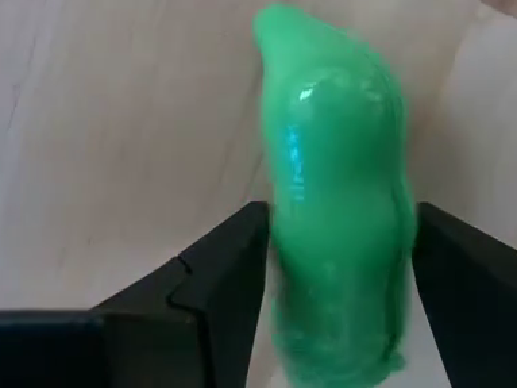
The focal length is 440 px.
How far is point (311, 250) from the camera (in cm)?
8.6
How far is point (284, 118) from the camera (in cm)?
8.2
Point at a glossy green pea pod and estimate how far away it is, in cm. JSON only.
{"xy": [344, 226], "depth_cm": 8.5}
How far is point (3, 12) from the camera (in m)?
0.090
